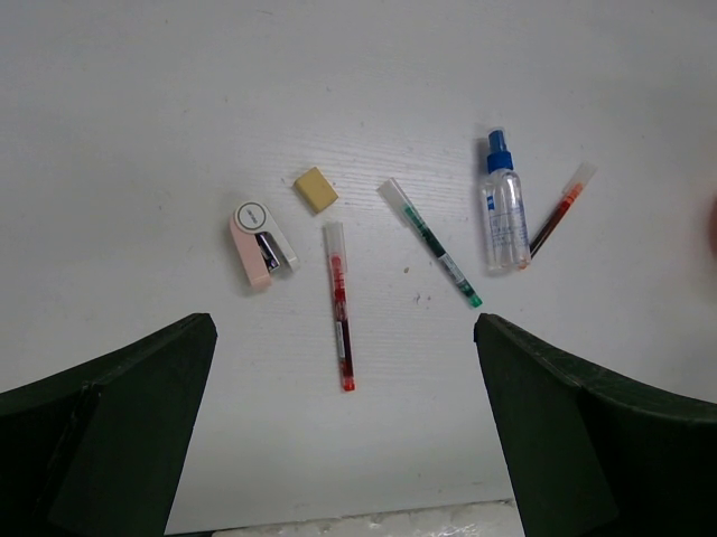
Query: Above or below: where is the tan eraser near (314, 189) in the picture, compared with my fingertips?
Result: above
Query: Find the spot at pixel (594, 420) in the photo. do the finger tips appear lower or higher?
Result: higher
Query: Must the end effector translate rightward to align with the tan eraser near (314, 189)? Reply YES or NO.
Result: NO
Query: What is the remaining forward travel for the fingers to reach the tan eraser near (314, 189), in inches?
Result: 7.8
